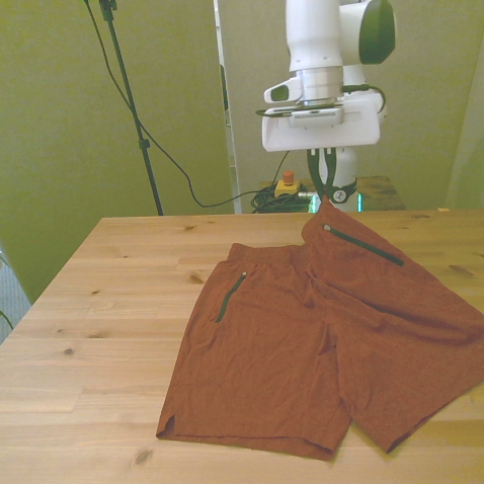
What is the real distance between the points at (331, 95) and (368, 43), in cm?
11.7
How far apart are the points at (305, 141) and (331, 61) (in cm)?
13.1
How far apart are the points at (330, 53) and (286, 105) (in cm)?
10.4
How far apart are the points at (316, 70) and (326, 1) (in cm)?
9.4
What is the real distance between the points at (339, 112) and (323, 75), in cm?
6.8
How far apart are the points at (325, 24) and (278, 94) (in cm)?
12.2
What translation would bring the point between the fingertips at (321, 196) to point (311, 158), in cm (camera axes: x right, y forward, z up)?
-2.1, -3.3, 6.4
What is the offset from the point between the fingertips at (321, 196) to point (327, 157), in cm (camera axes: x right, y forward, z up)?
0.6, -3.9, 6.4
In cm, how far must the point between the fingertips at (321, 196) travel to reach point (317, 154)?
8.0
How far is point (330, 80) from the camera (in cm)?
62.0
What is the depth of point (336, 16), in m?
0.600
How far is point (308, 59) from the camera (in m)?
0.609
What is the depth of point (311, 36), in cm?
59.5
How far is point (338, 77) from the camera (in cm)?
63.0
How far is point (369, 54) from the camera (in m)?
0.668
